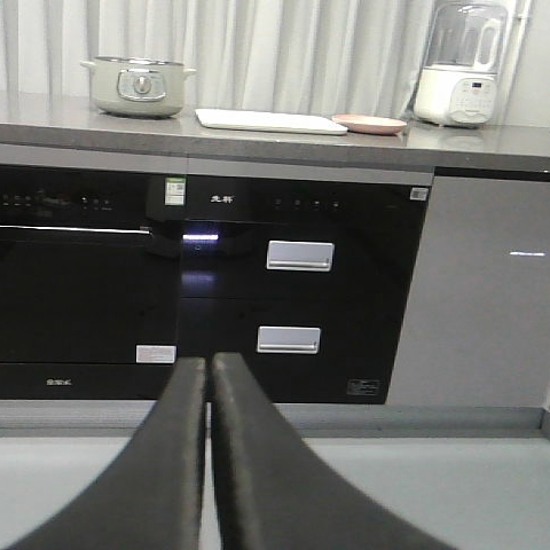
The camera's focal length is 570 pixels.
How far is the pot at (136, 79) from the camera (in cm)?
136.0
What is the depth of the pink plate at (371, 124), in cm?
147.4
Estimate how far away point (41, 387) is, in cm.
146.5
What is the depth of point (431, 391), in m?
1.58
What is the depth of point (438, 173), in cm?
134.8
